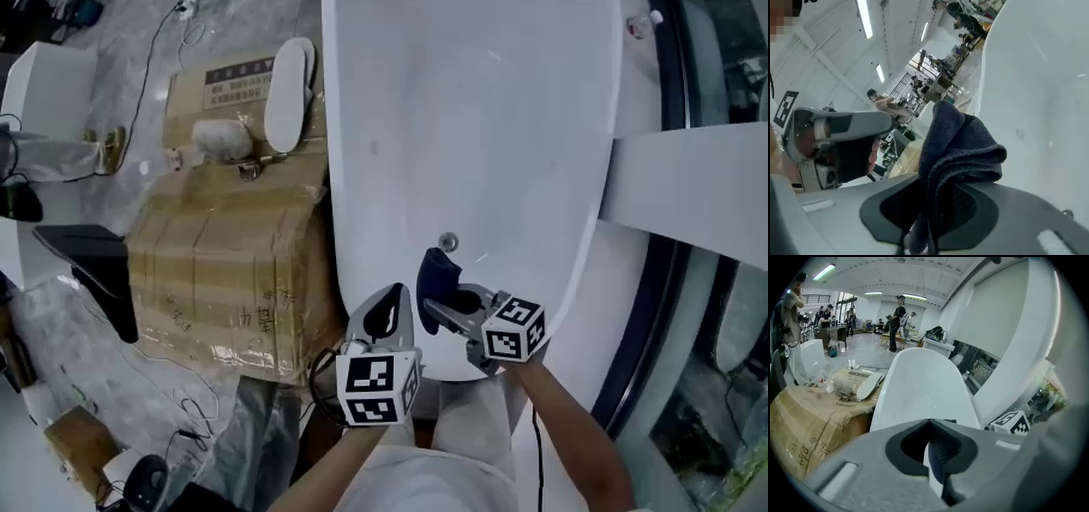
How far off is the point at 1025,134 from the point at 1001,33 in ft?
2.12

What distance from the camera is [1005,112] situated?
41.6 cm

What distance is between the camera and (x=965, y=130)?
10.4cm

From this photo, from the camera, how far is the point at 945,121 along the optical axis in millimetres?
96

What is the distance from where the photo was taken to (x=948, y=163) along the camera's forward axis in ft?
0.29

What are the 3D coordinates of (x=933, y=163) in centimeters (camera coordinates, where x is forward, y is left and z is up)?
(9.3, -0.4, -3.3)

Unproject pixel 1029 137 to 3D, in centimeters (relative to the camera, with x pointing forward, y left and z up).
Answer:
(40.3, -49.6, -6.1)

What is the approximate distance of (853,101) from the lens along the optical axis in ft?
10.91

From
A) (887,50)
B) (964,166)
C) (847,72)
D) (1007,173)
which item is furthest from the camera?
(887,50)

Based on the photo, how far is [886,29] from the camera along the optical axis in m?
2.25

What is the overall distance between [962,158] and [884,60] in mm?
4632

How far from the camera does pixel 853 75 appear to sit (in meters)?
2.55

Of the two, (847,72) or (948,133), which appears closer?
(948,133)

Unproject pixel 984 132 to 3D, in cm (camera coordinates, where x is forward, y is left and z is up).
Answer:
(10.3, -5.7, -0.6)

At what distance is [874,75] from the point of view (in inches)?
141.60

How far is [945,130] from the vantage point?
0.10 meters

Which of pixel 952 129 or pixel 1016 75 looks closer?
pixel 952 129

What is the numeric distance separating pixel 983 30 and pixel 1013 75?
6.690 ft

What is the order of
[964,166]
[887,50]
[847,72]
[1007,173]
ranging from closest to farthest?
[964,166] < [1007,173] < [847,72] < [887,50]

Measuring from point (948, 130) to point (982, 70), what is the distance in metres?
0.55

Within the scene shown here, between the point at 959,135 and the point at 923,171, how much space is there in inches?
1.86

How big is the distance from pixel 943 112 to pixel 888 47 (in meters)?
4.30

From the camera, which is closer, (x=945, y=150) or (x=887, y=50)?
(x=945, y=150)
